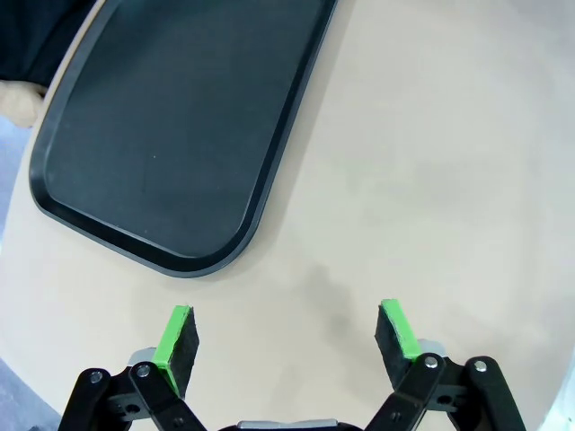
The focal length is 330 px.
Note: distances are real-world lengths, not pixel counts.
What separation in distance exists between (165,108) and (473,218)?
263 mm

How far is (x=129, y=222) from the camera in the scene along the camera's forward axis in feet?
0.820

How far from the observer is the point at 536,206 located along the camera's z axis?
205mm

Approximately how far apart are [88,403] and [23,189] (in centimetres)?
32.8

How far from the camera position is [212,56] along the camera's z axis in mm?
253

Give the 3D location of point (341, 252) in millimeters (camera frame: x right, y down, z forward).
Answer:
(39, 22, 226)

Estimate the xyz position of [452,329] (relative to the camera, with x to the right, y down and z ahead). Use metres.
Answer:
(0.122, 0.079, 0.209)

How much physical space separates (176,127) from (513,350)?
12.98 inches

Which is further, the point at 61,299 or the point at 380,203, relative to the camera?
the point at 61,299

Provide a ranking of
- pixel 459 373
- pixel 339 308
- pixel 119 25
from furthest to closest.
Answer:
pixel 119 25, pixel 339 308, pixel 459 373

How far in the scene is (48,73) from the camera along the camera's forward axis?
0.358m

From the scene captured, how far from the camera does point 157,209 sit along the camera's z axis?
0.247 m

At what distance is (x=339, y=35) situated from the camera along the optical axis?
24.0cm

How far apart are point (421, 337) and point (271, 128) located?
191 mm

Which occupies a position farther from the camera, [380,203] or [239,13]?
[239,13]

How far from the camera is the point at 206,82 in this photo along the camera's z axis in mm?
251

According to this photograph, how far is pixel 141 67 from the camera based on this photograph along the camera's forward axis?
0.867ft

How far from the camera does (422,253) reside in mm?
218

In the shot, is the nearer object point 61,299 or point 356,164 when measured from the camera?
point 356,164

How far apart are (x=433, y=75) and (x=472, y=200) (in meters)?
0.105

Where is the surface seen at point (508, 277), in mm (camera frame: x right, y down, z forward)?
(169, 43, 205)

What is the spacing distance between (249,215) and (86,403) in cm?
17.2

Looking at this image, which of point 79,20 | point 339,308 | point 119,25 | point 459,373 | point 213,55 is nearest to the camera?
point 459,373
